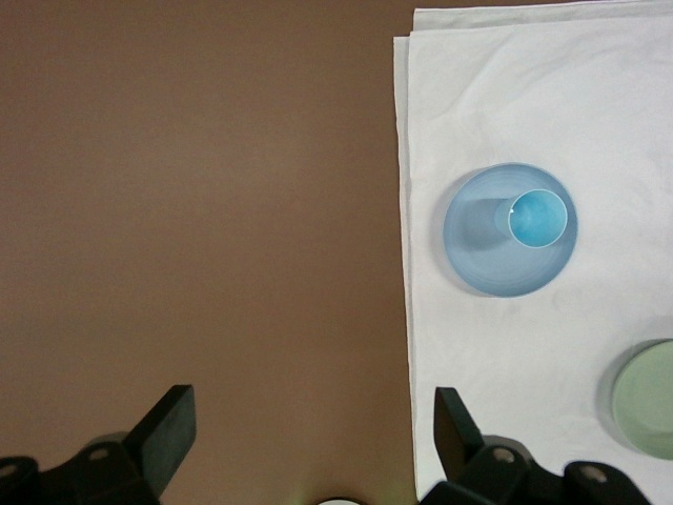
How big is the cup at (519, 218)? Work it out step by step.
Actual size ≈ 9.8 cm
Opposite edges: (494, 218), (567, 218)
Apparent size = 567 - 494 = 73 px
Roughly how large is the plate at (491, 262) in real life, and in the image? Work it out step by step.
Actual size ≈ 19.7 cm
Opposite edges: (510, 163), (510, 296)
Apparent size = 296 - 163 = 133 px
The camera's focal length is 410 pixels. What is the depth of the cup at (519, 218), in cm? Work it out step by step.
Depth = focal length × actual size / apparent size = 410 × 9.8 / 73 = 55.0 cm
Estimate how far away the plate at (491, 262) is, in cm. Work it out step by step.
Depth = focal length × actual size / apparent size = 410 × 19.7 / 133 = 60.7 cm
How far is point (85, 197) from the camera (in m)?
0.639
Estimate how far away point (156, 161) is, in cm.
62.7
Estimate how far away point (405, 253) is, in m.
0.629
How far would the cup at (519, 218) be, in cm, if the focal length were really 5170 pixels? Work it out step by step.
Depth = focal length × actual size / apparent size = 5170 × 9.8 / 73 = 694.1 cm
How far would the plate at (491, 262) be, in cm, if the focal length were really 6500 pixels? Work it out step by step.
Depth = focal length × actual size / apparent size = 6500 × 19.7 / 133 = 962.8 cm
